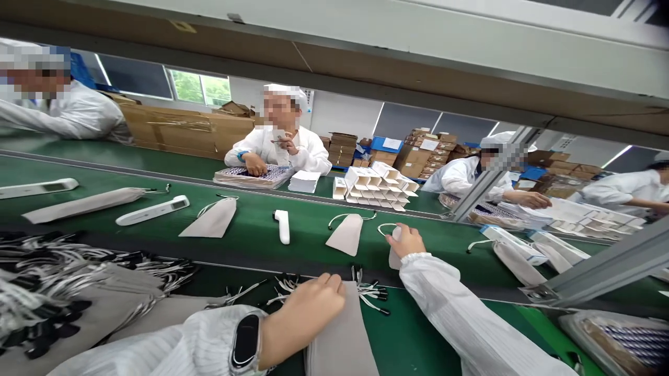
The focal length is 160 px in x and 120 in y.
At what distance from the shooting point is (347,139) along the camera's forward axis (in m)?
3.297

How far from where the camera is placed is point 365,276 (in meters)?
0.335

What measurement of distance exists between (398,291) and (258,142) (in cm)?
99.8

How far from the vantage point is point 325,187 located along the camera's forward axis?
3.030 feet

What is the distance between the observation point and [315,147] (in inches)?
36.01

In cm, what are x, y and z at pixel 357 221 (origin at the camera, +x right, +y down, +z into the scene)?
(5.4, 12.8, 48.8)

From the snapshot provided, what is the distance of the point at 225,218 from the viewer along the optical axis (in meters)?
0.437

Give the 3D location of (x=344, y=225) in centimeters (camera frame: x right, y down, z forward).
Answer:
(1.5, 13.6, 46.2)

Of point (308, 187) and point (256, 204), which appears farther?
point (308, 187)

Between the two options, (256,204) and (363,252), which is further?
(256,204)

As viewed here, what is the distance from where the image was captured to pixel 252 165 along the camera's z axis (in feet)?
2.263

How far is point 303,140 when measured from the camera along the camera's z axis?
2.956 ft

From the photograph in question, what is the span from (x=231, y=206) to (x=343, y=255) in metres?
0.371

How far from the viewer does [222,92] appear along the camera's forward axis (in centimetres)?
675.6

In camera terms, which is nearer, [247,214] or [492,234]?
[247,214]

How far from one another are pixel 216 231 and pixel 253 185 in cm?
30.0

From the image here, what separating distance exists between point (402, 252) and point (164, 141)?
4.591ft

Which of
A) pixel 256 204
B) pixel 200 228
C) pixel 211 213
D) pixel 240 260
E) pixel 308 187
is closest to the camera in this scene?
pixel 240 260

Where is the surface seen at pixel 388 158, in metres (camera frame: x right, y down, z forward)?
(0.979, -0.823, 3.249)

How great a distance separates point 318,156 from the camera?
2.929 feet

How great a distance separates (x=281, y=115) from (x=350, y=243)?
2.875 feet

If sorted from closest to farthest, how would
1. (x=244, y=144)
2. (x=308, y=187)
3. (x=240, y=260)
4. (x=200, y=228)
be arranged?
1. (x=240, y=260)
2. (x=200, y=228)
3. (x=308, y=187)
4. (x=244, y=144)

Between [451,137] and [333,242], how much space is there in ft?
12.952
